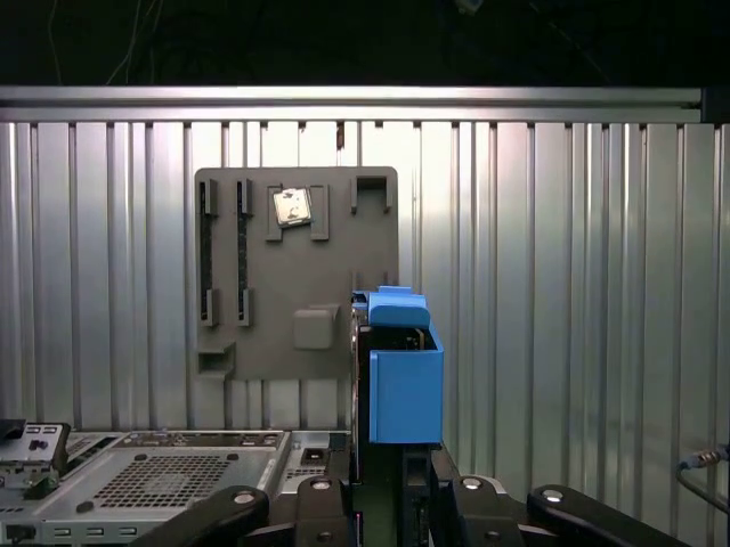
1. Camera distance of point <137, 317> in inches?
Point <137, 317> sits about 18.5 in away.
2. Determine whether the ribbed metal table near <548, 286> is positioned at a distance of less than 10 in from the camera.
no
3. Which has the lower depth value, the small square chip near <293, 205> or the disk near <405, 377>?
The disk sits closer.
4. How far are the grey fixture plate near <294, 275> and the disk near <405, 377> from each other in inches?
Close to 14.0 in.
